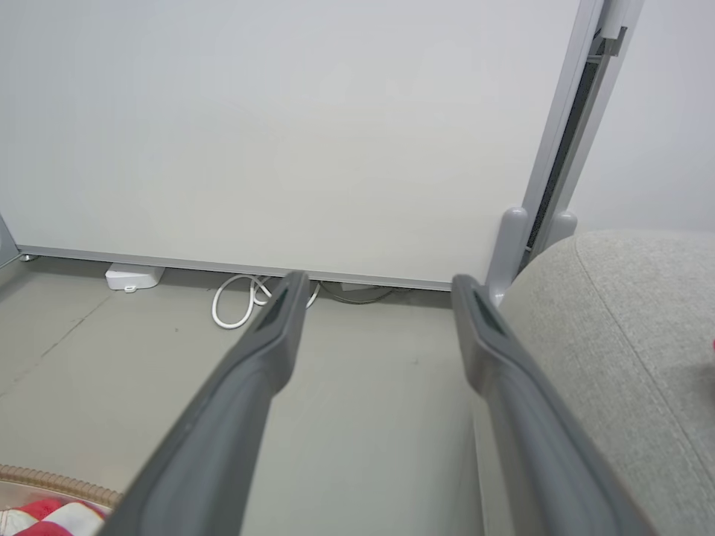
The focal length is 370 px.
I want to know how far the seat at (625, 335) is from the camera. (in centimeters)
~20.6 centimeters
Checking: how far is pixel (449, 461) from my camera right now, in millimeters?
~474 millimeters
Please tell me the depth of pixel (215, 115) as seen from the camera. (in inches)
~21.5 inches
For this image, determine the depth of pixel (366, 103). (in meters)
~0.511 meters
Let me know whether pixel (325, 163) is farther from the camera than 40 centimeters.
yes
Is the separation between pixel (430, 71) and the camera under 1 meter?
yes
